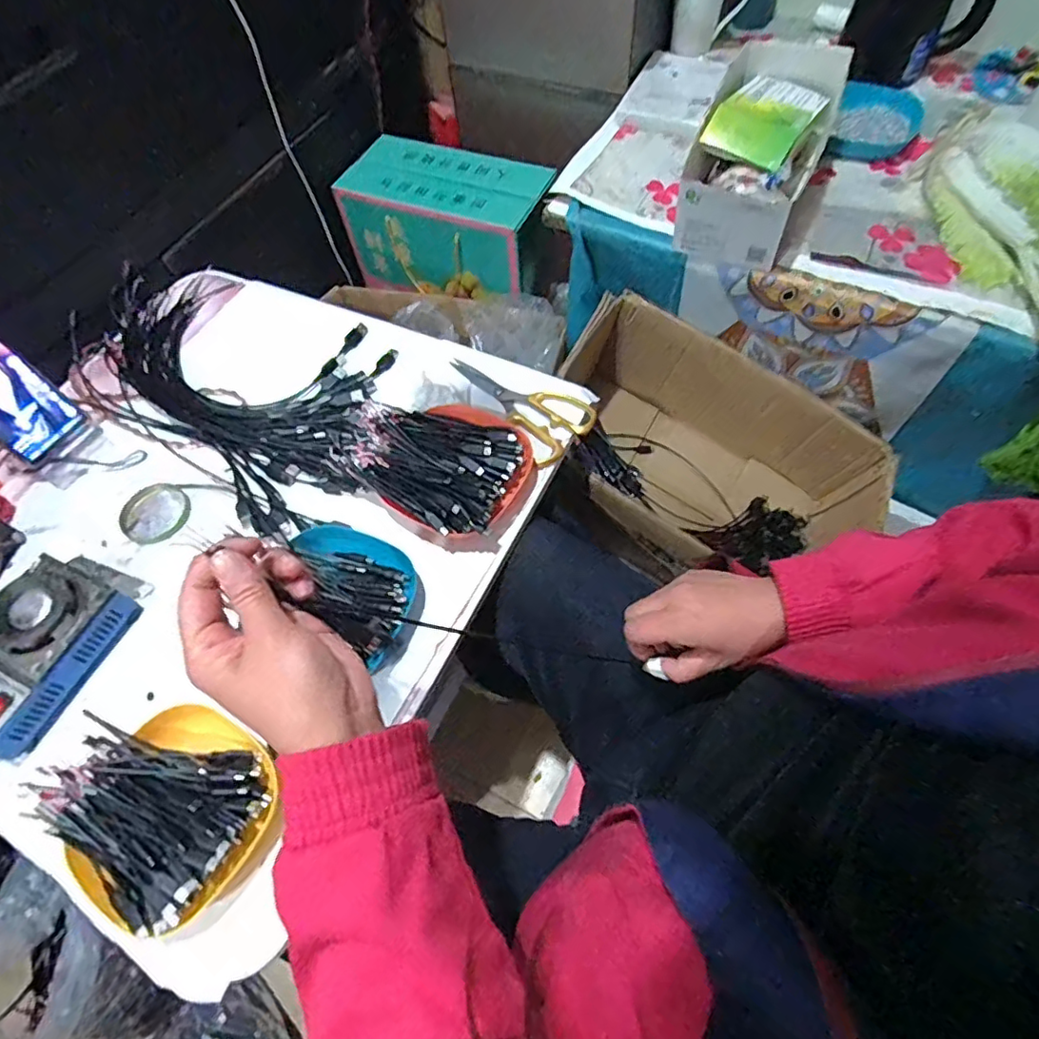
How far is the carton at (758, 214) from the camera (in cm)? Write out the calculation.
Edge pixels: (807, 41), (707, 262)
Real size ~ 28.6 cm
Apparent size = sqrt((807 - 707)**2 + (262 - 41)**2) = 243 px
Focal length ~ 590 px
Distance from the camera = focal length * real size / apparent size = 590 * 28.6 / 243 = 69.4 cm
